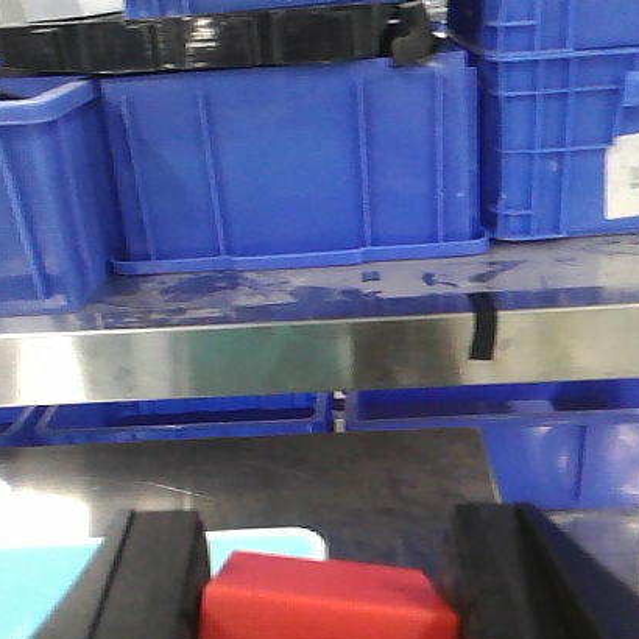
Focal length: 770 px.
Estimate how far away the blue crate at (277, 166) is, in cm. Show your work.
True span: about 32.5 cm
Edge pixels: (118, 179), (476, 152)
Span in the image = sqrt((476 - 118)^2 + (179 - 152)^2) = 359 px
Depth = focal length * true span / span in the image = 770 * 32.5 / 359 = 69.7 cm
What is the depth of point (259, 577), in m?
0.107
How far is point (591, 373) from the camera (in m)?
0.567
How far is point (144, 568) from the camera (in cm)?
9.9
